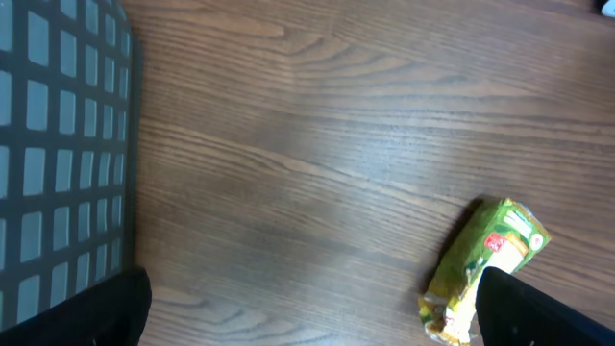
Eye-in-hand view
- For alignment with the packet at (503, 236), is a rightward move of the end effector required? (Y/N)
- Y.
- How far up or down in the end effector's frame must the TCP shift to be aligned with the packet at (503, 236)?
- 92 mm down.
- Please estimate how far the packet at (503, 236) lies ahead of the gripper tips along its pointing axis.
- 144 mm.
